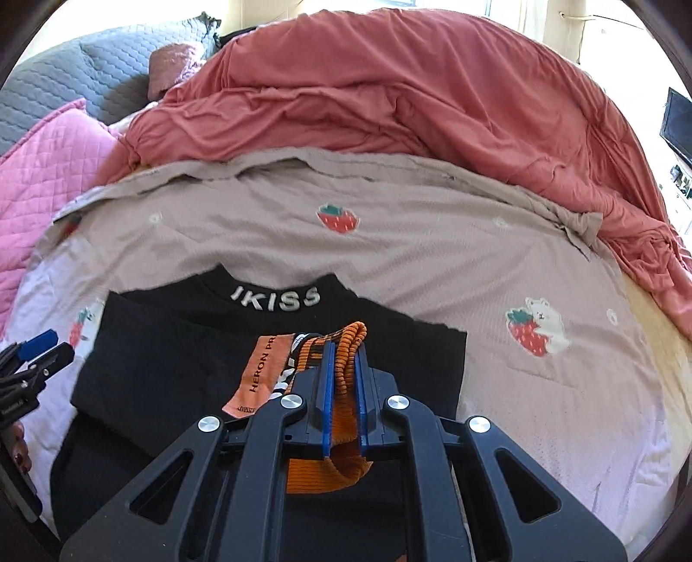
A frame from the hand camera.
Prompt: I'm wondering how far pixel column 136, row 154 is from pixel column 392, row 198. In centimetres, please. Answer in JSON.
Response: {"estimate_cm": 68}

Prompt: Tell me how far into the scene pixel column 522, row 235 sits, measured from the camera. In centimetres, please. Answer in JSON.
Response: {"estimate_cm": 37}

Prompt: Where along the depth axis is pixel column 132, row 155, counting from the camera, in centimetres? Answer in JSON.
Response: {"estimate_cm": 48}

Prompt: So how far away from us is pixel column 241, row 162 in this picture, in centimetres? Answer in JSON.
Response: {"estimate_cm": 42}

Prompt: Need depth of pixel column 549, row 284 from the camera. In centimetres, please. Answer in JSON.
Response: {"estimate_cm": 30}

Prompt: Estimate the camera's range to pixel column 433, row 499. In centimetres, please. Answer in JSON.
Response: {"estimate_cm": 4}

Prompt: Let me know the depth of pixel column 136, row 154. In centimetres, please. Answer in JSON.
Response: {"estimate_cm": 49}

